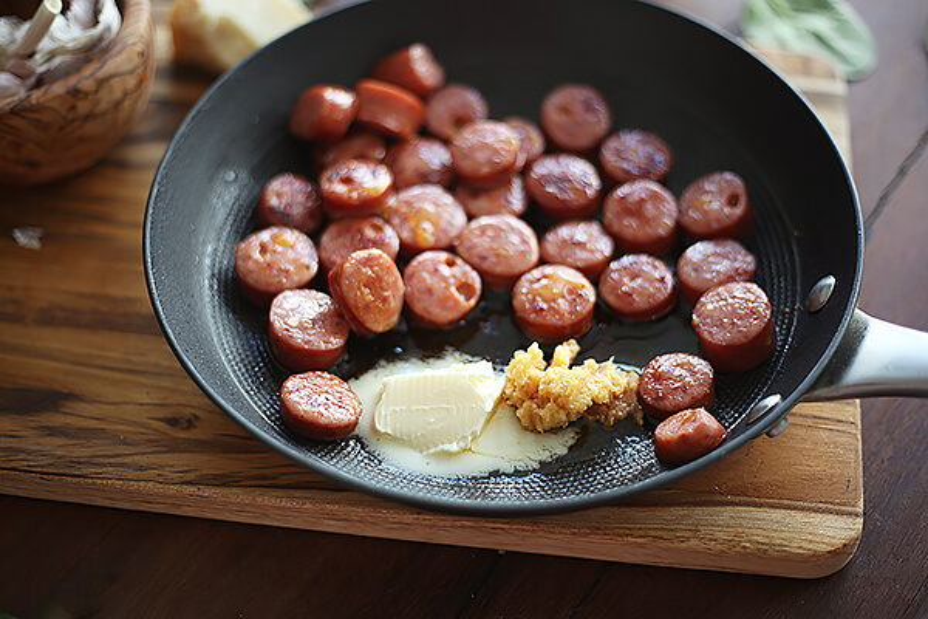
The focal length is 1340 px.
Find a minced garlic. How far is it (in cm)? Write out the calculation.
Pixel: (568, 389)
Opposite edges: (504, 383), (636, 396)
Apparent span = sqrt((636 - 504)^2 + (396 - 383)^2) = 133 px
Actual span ≈ 4.8 cm
Depth = focal length * actual span / apparent span = 1340 * 4.8 / 133 = 48.4 cm
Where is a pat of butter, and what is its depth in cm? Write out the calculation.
Pixel: (438, 406)
Opposite edges: (375, 421), (501, 390)
Apparent span = sqrt((501 - 375)^2 + (421 - 390)^2) = 130 px
Actual span ≈ 4.8 cm
Depth = focal length * actual span / apparent span = 1340 * 4.8 / 130 = 49.5 cm
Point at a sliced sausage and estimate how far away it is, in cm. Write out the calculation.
Pixel: (735, 325)
Opposite edges: (727, 283), (744, 370)
Apparent span = sqrt((744 - 727)^2 + (370 - 283)^2) = 89 px
Actual span ≈ 3.3 cm
Depth = focal length * actual span / apparent span = 1340 * 3.3 / 89 = 49.7 cm
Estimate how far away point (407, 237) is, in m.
0.54
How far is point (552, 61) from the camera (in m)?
0.60
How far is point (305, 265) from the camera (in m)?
0.53
